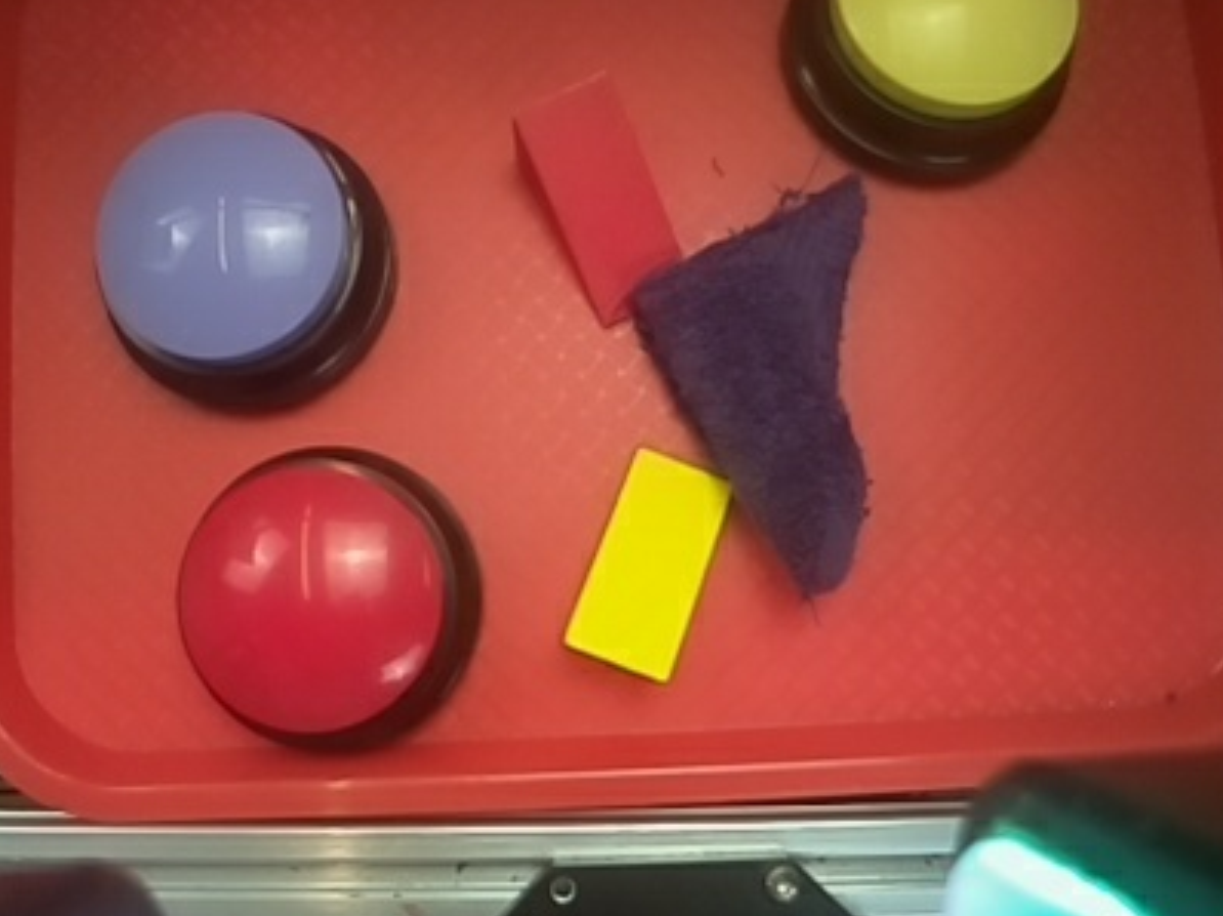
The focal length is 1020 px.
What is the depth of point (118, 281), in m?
0.272
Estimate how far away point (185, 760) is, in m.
0.296
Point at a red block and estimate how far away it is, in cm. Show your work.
Pixel: (594, 195)
Endpoints: (554, 94), (640, 281)
Apparent size = sqrt((640 - 554)^2 + (281 - 94)^2) = 206 px
Actual size: about 5.7 cm
Depth = focal length * actual size / apparent size = 1020 * 5.7 / 206 = 28.2 cm
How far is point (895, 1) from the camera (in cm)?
27.2
